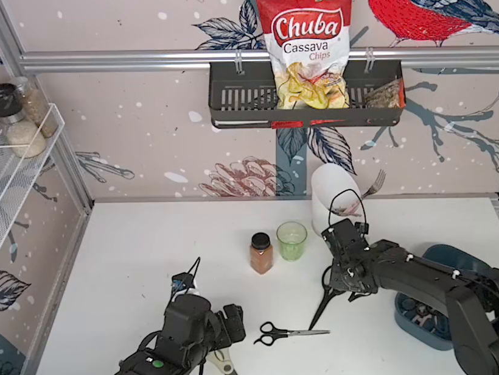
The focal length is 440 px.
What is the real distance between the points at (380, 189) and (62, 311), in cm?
79.7
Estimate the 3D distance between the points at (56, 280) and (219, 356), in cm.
50.1
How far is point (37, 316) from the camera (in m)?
1.048
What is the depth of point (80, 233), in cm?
121.6
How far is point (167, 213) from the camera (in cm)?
122.9
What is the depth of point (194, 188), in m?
1.259
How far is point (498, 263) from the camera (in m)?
1.084
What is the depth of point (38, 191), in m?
1.062
